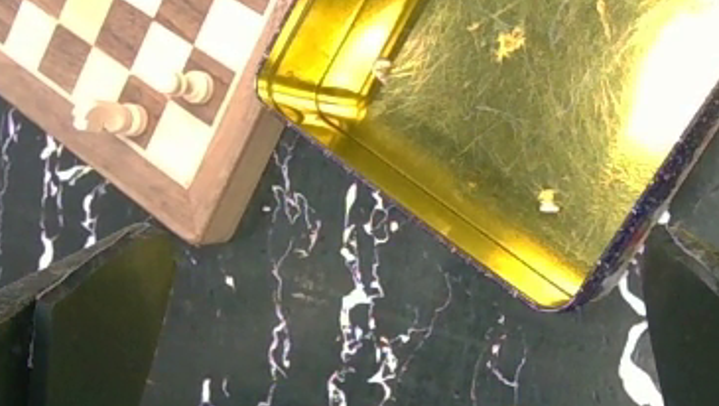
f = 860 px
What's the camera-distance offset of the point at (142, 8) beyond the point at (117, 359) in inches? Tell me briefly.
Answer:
12.3in behind.
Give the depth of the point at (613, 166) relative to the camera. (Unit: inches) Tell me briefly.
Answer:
Roughly 13.6in.
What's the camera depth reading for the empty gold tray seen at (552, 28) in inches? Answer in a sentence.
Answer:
It's roughly 14.1in from the lens.
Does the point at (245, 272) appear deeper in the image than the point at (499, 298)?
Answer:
yep
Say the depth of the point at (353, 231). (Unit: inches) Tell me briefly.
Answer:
Around 16.3in.
